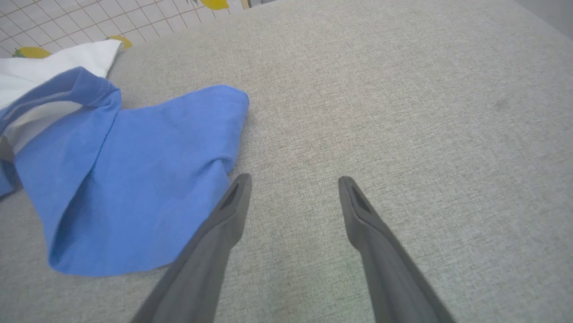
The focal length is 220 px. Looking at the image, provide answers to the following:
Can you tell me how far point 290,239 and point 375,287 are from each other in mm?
80

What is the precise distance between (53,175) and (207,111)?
0.122 meters

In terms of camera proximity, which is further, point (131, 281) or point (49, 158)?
point (49, 158)

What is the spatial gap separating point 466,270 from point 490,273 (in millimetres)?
14

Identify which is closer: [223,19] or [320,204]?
[320,204]

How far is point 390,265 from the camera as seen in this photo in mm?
63

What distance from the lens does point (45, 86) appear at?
0.163 meters

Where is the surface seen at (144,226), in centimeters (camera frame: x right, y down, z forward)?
(-9.6, 4.4, 14.8)

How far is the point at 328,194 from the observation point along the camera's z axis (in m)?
0.152

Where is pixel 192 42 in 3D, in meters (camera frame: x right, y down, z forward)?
(-0.114, -0.142, 0.264)

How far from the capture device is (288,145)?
17.2cm

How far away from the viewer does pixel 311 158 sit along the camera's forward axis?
165 millimetres

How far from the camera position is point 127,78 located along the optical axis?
0.242 metres

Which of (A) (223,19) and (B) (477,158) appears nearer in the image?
(B) (477,158)

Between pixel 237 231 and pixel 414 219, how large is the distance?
0.116 metres

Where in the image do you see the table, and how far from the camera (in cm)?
(402, 112), 17.8 cm

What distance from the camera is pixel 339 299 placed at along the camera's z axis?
123mm

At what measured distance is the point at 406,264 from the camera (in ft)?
0.203
